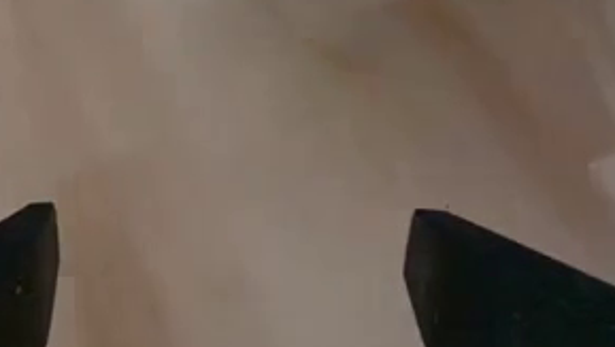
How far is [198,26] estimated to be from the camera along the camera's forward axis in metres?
0.235

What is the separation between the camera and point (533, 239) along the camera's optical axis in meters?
0.189

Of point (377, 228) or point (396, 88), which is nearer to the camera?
point (377, 228)

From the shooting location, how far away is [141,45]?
0.232m

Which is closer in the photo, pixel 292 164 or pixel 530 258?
pixel 530 258

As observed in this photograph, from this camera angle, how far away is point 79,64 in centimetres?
23.0

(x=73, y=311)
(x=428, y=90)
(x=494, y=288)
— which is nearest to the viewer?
(x=494, y=288)

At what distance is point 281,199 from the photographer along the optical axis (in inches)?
7.84

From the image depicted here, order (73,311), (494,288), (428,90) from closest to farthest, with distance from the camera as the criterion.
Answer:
(494,288) → (73,311) → (428,90)

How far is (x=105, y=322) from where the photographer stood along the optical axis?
0.183m

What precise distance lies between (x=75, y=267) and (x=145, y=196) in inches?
1.14

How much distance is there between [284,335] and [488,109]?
8.8 centimetres

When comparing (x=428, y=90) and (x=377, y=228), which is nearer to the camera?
(x=377, y=228)

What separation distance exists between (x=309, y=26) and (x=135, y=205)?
84 mm

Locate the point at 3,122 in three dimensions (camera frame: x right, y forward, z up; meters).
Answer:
(-0.103, 0.219, 0.017)

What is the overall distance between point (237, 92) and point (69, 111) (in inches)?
2.23

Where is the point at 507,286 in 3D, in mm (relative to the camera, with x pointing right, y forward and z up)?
(23, 87, -13)

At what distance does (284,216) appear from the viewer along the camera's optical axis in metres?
0.196

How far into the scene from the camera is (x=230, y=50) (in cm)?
22.8

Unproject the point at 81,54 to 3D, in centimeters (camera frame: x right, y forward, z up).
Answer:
(-8.0, 23.3, 4.2)

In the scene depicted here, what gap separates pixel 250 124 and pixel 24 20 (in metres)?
0.102

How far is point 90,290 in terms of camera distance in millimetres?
188

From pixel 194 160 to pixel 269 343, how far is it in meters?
0.060
